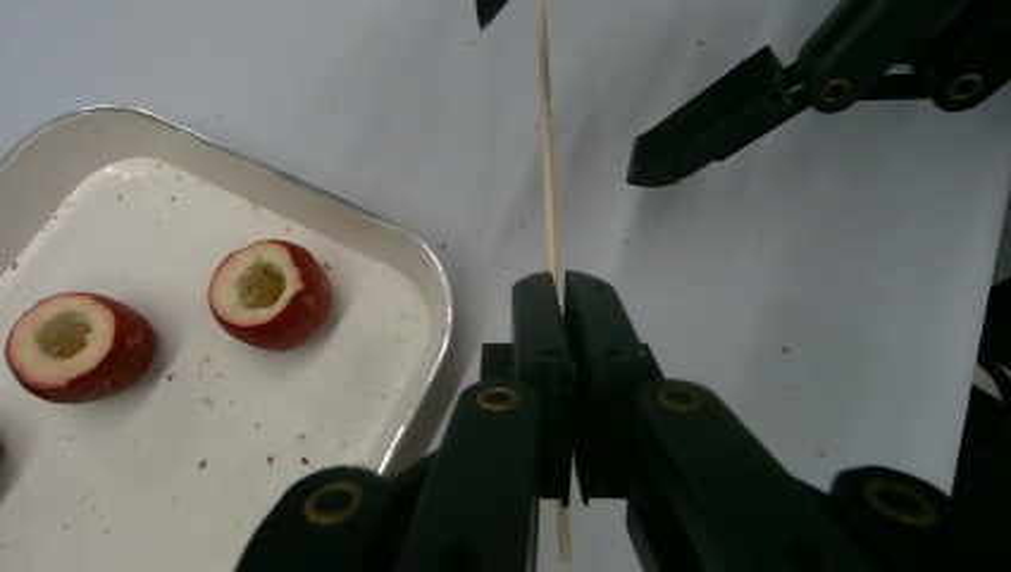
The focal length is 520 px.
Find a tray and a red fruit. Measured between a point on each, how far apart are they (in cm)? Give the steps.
Tray: pixel (149, 473), depth ~ 14.3 cm
Red fruit: pixel (82, 339), depth ~ 14.0 cm
Offset across the image ~ 4.1 cm
Depth offset = 14.3 - 14.0 = 0.3 cm
Straight-line distance = sqrt(offset across the image**2 + depth offset**2) = sqrt(4.1**2 + 0.3**2) = 4.1 cm
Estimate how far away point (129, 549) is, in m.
0.137
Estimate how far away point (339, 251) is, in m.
0.163
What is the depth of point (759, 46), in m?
0.188
